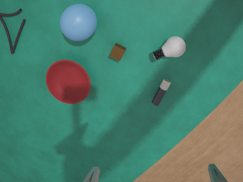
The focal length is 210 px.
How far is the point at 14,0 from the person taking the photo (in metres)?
0.317

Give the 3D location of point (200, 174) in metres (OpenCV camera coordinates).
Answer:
(0.578, 0.631, 1.408)

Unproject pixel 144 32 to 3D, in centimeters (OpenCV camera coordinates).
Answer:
(3.6, -9.4, 32.8)

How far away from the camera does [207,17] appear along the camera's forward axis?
12.03 inches

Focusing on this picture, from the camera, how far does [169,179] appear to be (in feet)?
4.743

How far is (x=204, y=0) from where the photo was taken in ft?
0.966

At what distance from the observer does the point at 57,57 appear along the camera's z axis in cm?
35.9

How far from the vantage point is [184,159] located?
1.344 metres

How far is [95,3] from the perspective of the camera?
313mm

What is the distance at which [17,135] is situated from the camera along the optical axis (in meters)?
0.453

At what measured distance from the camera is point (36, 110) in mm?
414
